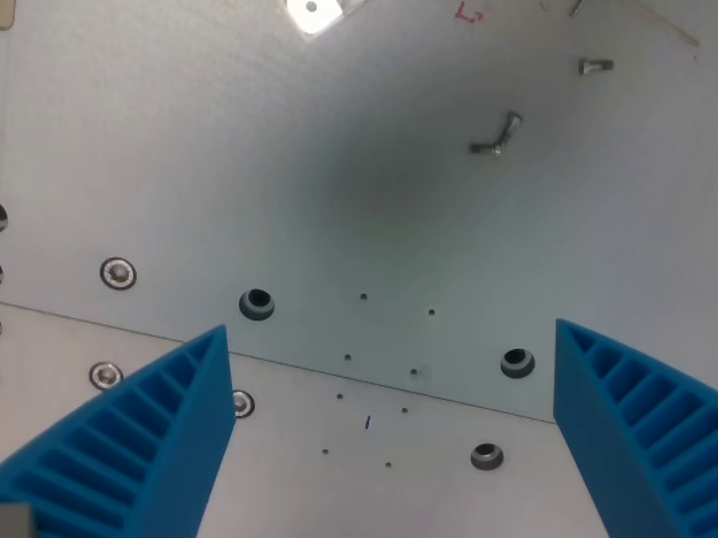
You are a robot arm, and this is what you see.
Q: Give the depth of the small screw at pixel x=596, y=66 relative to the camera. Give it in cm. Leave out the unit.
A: 29.4
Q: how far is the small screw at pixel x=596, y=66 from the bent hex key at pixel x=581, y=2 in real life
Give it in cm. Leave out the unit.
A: 2.3
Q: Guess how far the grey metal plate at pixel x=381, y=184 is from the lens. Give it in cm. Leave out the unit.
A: 31.3
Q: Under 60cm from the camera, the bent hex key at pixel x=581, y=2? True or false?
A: True
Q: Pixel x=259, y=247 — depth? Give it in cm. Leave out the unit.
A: 32.4
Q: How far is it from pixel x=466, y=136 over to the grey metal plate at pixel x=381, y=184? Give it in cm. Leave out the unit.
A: 3.7
